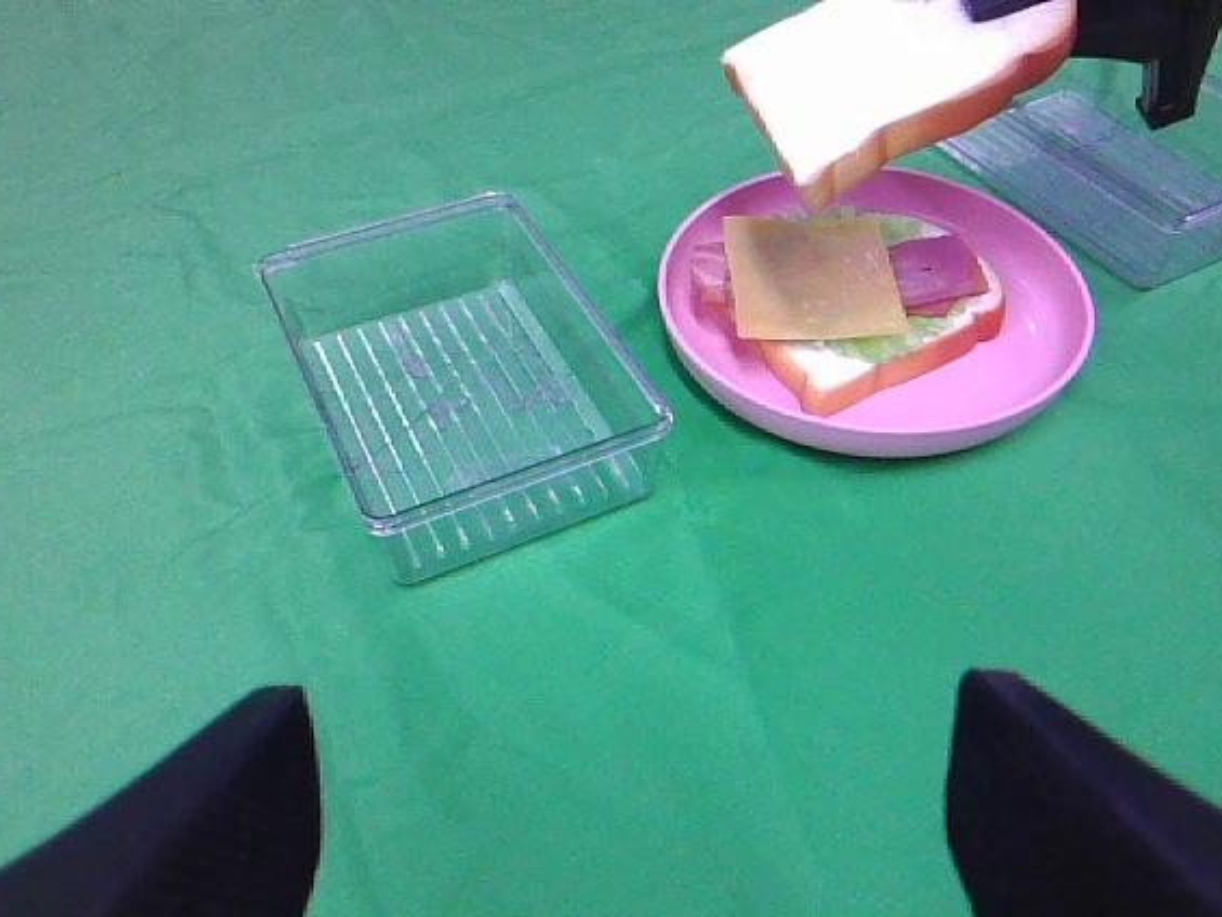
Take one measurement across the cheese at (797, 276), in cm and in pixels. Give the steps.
Real size ≈ 8.0 cm
Endpoints: (732, 276), (894, 276)
Apparent size = 894 - 732 = 162 px
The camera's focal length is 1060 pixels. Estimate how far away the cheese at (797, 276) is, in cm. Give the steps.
Distance from the camera = focal length * real size / apparent size = 1060 * 8.0 / 162 = 52.3 cm
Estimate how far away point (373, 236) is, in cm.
53.5
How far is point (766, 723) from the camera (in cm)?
40.2
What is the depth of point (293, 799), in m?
0.11
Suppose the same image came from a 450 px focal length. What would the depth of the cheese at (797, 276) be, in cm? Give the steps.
Distance from the camera = focal length * real size / apparent size = 450 * 8.0 / 162 = 22.2 cm
